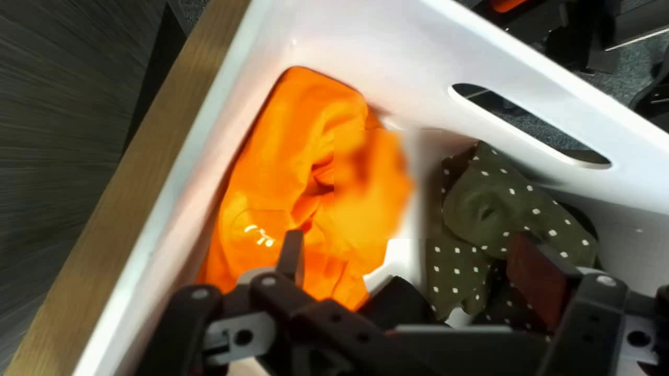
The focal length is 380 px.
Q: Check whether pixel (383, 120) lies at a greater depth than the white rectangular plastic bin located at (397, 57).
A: Yes.
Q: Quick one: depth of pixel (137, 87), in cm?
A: 60.6 cm.
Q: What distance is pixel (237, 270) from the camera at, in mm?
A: 212 mm.
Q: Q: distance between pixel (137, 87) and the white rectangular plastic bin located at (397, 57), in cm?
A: 55.5 cm.
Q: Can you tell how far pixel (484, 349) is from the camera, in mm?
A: 89 mm.
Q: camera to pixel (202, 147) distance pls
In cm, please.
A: 11.5 cm.
